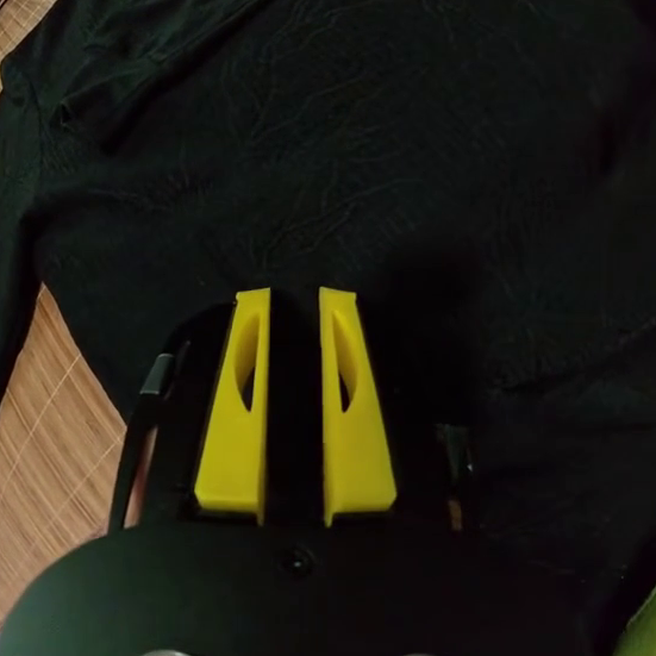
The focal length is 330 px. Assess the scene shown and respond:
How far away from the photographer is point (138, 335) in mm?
207

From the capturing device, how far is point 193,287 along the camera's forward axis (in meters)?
0.198

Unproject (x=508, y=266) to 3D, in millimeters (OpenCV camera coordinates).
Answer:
(103, -33, 174)

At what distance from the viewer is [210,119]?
185 millimetres

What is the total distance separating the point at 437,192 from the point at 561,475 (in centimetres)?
19.7

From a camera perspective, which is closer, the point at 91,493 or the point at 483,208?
the point at 483,208

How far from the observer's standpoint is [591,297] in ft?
0.555

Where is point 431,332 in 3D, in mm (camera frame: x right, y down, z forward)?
(58, 3, 182)

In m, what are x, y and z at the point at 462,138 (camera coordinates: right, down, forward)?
(0.082, -0.108, 0.169)

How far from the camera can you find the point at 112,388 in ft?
0.690

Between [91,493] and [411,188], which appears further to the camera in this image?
[91,493]

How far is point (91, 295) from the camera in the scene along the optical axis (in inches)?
8.26

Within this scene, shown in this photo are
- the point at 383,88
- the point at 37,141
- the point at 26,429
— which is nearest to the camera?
the point at 383,88

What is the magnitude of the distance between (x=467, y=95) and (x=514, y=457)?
223 millimetres

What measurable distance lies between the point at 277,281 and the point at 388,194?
3.17 inches

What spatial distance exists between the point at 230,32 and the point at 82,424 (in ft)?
1.084

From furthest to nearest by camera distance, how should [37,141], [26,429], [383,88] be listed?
[26,429]
[37,141]
[383,88]

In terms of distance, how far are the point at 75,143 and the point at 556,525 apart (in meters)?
0.466

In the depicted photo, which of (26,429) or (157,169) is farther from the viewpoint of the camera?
(26,429)

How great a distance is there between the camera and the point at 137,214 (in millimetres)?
199

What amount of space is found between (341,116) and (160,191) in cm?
12.9

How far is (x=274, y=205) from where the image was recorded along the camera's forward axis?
0.612ft

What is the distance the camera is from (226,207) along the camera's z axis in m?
0.190
